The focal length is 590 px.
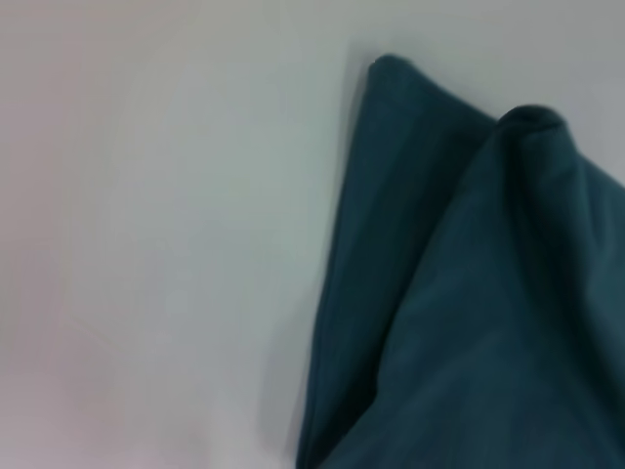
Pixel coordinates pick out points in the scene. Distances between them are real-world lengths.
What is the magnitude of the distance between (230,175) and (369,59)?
0.102 meters

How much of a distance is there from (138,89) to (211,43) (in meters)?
0.040

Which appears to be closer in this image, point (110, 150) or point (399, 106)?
point (110, 150)

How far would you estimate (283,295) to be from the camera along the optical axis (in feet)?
0.791

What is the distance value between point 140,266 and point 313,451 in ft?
0.326

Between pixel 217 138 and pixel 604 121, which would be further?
pixel 604 121

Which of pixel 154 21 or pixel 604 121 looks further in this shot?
pixel 604 121

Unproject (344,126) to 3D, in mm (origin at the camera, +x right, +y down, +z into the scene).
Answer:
(18, -51, 275)

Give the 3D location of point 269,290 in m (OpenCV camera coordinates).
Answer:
(-0.015, 0.021, 0.238)

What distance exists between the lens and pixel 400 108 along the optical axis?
29.4cm

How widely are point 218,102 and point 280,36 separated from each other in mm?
48

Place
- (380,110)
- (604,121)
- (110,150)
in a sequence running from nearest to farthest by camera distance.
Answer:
(110,150)
(380,110)
(604,121)

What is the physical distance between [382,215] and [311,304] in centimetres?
5.8

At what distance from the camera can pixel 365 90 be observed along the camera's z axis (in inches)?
11.25

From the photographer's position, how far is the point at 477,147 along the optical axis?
1.027ft

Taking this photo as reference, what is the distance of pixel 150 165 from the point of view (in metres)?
0.223

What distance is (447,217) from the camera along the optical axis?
29.1 cm

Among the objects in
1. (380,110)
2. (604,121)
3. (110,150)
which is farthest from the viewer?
(604,121)

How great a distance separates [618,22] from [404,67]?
0.703 ft

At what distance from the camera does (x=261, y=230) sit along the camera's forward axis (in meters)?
0.240

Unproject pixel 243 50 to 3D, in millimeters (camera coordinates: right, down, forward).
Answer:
(-26, -80, 255)

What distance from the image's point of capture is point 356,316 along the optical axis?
256 millimetres

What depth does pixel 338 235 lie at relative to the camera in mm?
261
